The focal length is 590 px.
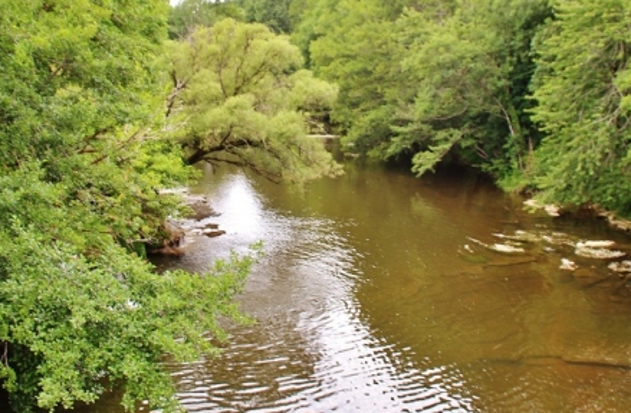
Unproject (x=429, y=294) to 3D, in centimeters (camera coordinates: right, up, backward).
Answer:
(304, -233, -1609)

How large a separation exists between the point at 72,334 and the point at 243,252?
1191 cm

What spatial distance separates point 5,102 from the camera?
8085 mm

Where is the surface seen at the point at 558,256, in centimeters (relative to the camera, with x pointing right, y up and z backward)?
(774, -158, -1908)

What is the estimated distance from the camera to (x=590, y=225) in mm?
22992

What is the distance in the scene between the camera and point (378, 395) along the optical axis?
36.7ft

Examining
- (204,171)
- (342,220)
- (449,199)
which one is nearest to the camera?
(342,220)

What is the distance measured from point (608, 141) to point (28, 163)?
62.0 ft

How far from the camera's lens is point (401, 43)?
3630cm

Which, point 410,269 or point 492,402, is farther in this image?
point 410,269

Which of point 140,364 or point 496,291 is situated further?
point 496,291

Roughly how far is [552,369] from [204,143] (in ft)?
44.0

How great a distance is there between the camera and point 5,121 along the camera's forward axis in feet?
27.1

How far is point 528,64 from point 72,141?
25.7 metres

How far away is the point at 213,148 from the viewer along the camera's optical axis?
68.4 feet

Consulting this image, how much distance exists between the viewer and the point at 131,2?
43.0ft

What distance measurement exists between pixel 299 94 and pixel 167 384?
53.9 feet

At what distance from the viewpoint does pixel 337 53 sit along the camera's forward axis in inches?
1556

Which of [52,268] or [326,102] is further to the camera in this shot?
[326,102]

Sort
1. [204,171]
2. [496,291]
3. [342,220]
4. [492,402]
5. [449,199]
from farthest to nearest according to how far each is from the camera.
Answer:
1. [204,171]
2. [449,199]
3. [342,220]
4. [496,291]
5. [492,402]

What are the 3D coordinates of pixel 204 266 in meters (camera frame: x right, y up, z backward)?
(-3.33, -1.80, -17.99)

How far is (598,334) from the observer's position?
13542 mm

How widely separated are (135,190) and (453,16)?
2805 centimetres
